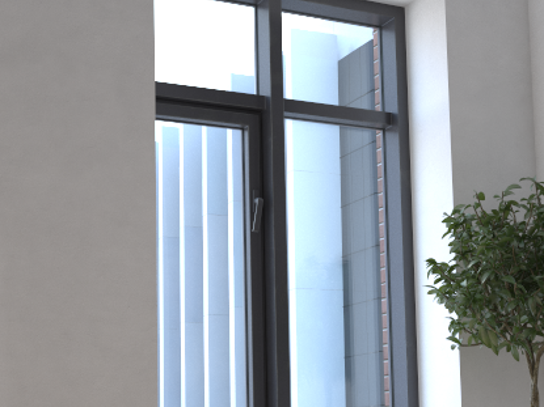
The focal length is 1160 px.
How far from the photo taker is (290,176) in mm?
5143

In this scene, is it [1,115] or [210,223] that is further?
[210,223]

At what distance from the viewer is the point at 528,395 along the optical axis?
487cm

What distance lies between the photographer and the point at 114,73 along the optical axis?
4.40 metres

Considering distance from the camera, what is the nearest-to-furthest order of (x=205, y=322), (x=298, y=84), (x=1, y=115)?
(x=1, y=115)
(x=205, y=322)
(x=298, y=84)

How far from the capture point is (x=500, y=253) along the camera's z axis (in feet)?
14.0

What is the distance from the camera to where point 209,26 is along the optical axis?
16.8 feet

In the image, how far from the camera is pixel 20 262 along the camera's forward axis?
4121 millimetres

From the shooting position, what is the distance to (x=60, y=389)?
408 cm

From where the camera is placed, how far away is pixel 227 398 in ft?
15.8

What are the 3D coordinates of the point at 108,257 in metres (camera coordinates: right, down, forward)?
(-0.58, 0.20, 4.25)

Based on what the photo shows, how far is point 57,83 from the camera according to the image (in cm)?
431

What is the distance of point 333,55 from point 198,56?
2.14 feet

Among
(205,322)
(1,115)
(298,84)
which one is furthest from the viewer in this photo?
(298,84)

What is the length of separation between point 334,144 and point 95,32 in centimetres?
130

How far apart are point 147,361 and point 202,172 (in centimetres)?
104

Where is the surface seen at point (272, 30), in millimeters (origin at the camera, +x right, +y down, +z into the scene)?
(7, -738, 5107)

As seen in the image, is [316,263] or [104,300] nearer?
[104,300]

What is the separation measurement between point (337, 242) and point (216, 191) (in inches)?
23.4

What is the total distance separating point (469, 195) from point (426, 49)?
718 mm

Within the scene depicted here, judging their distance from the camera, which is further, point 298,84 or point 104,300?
point 298,84

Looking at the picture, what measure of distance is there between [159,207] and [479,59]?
153cm

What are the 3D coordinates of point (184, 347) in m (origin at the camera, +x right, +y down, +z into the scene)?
(-0.36, 0.59, 4.79)
